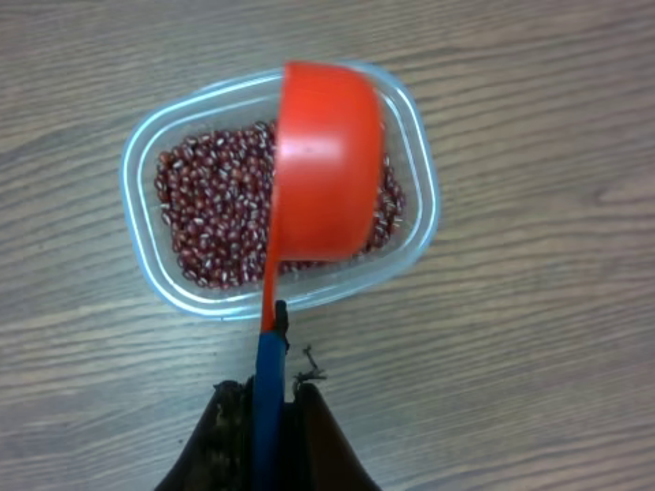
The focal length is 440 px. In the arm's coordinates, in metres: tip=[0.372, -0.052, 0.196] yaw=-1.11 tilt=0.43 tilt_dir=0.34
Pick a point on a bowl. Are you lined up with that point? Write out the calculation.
Bowl: pixel (238, 101)
Spot straight below the gripper: (280, 406)
Gap right in the picture ≈ -0.016 m
Gap up in the picture ≈ 0.109 m
Picture right, in the arm's axes = (cos(yaw), sin(yaw)) = (cos(-1.11), sin(-1.11)) = (0.445, -0.896)
Picture up, in the arm's axes = (-sin(yaw), cos(yaw)) = (0.896, 0.445)
Move = gap right * picture right + gap up * picture up = -0.016 * (0.445, -0.896) + 0.109 * (0.896, 0.445) = (0.091, 0.063) m
Goal = tip + move = (0.372, -0.052) + (0.091, 0.063) = (0.463, 0.011) m
Length of the move = sqrt(0.091^2 + 0.063^2) = 0.111 m
Lined up (within 0.02 m)? 0.111 >= 0.02, so no
